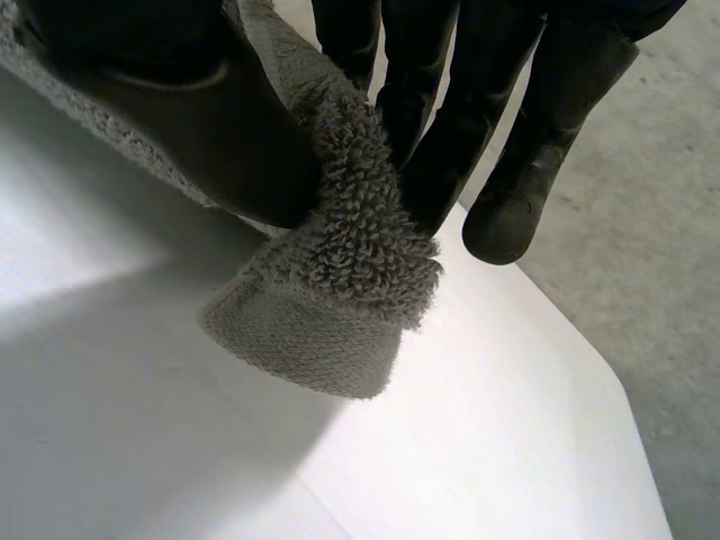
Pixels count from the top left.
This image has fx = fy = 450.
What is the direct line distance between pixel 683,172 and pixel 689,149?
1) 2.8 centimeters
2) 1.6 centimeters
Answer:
1
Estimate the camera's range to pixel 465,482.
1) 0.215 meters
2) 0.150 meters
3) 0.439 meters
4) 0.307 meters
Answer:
1
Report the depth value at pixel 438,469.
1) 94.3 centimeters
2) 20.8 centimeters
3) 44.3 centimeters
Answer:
2
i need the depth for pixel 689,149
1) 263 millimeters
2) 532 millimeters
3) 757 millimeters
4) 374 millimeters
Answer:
2
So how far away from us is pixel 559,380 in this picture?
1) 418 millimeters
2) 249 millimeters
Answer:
1
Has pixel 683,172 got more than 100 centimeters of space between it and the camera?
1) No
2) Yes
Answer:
1
